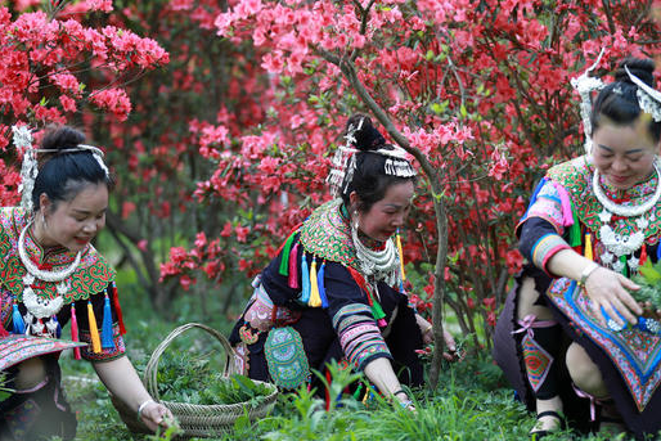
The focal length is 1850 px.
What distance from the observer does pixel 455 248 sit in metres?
9.62

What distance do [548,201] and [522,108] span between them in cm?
261

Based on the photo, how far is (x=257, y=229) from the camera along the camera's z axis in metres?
10.3

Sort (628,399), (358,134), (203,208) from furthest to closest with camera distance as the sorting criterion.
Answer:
(203,208) > (358,134) > (628,399)

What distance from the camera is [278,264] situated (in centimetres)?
789

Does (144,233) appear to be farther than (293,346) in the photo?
Yes

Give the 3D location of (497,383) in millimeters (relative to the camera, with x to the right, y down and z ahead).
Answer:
(802, 787, 8941)

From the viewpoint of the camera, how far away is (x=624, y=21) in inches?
349

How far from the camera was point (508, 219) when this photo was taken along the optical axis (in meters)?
9.25

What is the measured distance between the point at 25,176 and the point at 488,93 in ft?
7.29

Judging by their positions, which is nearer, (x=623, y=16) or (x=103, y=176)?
(x=103, y=176)

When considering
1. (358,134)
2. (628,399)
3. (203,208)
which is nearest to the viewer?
(628,399)

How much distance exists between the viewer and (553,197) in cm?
670

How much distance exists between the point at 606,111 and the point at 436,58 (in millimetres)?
1204

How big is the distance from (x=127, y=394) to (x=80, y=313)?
368 mm

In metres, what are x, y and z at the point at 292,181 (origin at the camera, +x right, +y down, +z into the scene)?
(-0.19, -0.20, 9.44)

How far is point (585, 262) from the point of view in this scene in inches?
234

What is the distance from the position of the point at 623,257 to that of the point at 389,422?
1046 millimetres

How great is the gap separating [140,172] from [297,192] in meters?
6.06

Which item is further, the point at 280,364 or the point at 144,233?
the point at 144,233

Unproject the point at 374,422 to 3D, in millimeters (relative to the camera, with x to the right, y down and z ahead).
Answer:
(155, 704, 6466)

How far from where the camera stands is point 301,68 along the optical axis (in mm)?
6923

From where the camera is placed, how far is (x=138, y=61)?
8676 mm
